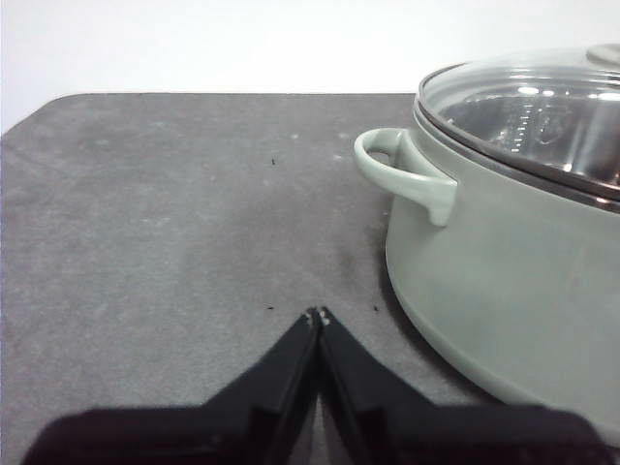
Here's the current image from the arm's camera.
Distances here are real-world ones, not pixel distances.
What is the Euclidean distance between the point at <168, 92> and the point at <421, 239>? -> 0.631 meters
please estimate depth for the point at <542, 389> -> 0.204 meters
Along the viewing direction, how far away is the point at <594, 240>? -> 0.165 meters
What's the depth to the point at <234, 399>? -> 0.080 meters
